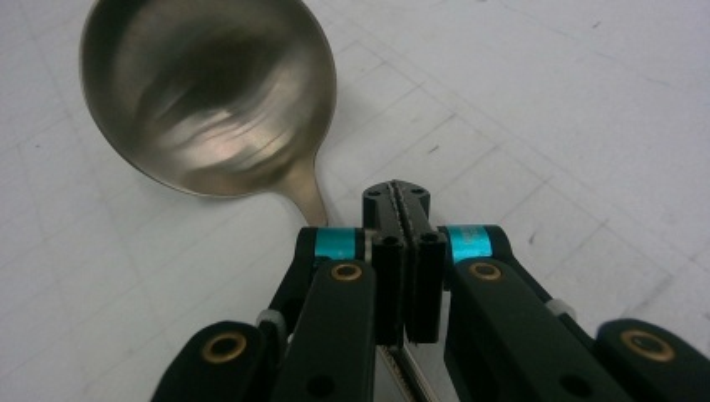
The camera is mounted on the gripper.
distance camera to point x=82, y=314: 4.4in
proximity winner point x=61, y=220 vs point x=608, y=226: Point x=608, y=226
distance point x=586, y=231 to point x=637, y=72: 2.7in
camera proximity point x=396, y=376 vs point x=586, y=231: Point x=396, y=376
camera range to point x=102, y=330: 4.3in
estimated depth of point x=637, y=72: 5.0in
